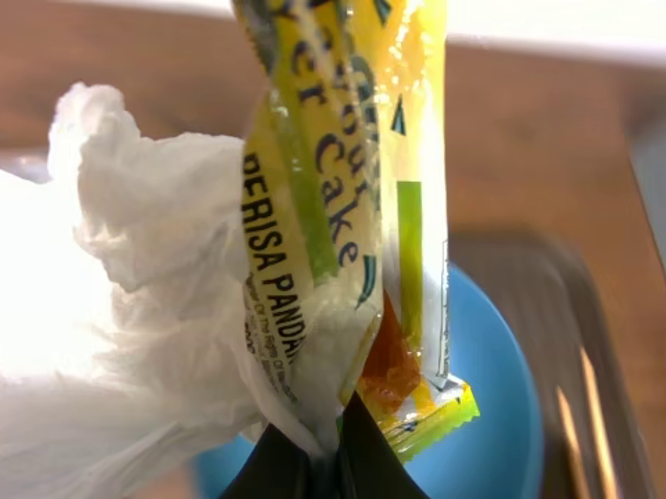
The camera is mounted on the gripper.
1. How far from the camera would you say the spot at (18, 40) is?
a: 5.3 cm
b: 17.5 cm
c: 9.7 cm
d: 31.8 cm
d: 31.8 cm
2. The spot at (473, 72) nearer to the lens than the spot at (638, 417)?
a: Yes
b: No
b: No
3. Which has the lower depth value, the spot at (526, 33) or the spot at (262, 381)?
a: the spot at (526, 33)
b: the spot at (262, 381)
b: the spot at (262, 381)
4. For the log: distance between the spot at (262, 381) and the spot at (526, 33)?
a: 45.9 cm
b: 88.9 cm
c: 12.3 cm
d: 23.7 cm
a: 45.9 cm
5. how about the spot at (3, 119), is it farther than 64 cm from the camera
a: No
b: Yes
a: No
